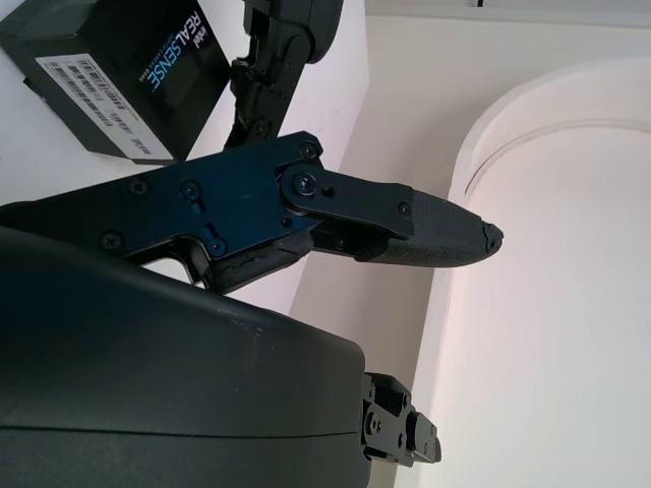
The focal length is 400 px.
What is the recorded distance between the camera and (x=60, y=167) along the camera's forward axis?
0.238 metres

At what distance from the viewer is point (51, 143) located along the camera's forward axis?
0.230 m

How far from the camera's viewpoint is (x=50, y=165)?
0.232 meters

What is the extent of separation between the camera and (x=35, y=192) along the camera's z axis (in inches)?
8.93

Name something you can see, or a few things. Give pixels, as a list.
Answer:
- white sticker [97,102]
